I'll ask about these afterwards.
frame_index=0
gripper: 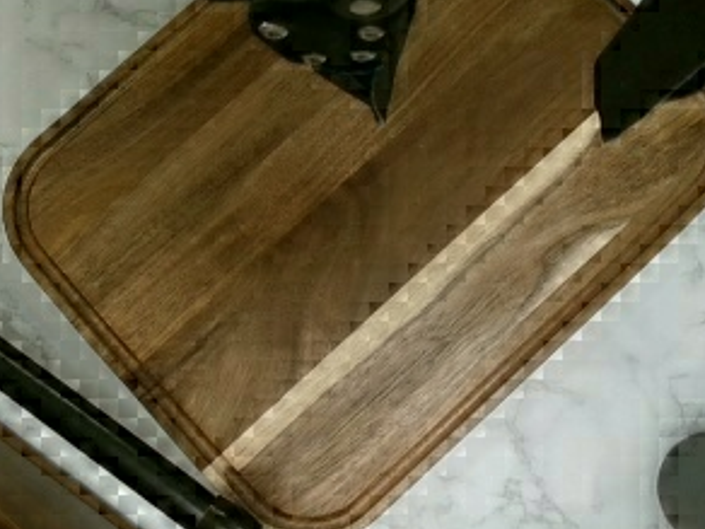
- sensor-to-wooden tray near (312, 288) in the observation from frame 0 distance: 17.8 in
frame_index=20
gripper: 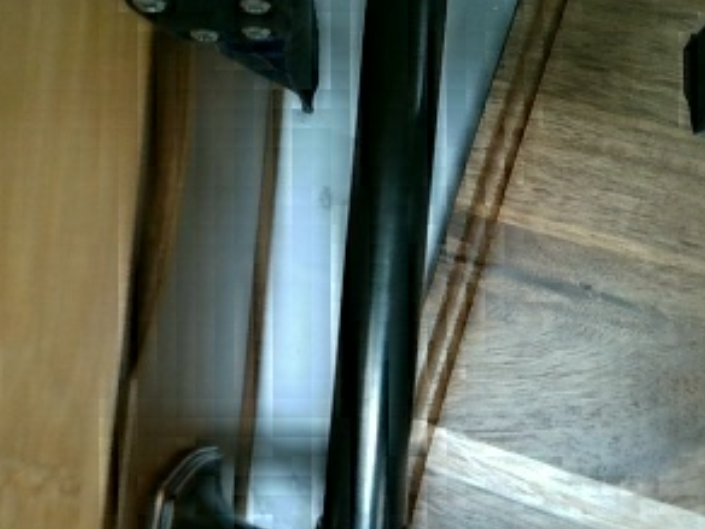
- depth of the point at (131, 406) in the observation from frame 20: 6.3 in
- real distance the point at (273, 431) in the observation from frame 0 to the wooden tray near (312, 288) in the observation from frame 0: 3.4 in
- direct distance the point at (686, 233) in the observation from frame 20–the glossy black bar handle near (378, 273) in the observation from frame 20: 4.6 in
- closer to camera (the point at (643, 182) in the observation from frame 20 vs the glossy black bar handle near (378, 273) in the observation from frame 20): the glossy black bar handle near (378, 273) in the observation from frame 20
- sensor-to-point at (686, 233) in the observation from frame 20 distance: 9.6 in
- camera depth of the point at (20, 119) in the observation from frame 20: 6.0 in
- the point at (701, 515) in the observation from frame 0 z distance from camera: 15.9 in
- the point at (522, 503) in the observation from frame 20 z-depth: 9.7 in
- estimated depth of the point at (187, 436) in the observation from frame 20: 7.9 in
